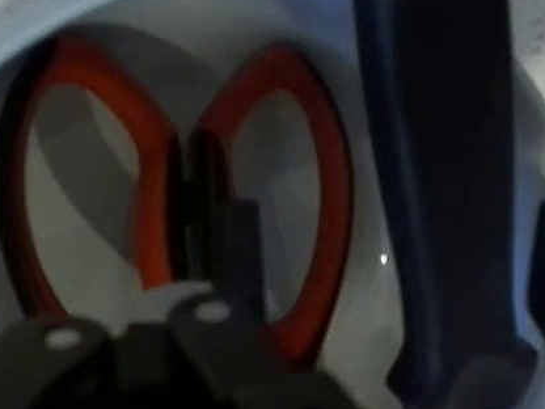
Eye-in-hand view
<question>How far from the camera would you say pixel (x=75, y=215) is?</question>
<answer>approx. 24.8 cm</answer>
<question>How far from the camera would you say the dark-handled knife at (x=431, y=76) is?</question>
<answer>approx. 18.5 cm</answer>
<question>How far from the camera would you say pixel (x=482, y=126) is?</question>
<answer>approx. 19.4 cm</answer>
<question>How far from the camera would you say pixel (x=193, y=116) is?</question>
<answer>approx. 25.2 cm</answer>
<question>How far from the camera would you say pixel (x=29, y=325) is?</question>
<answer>approx. 11.9 cm</answer>
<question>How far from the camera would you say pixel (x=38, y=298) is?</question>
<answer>approx. 23.7 cm</answer>
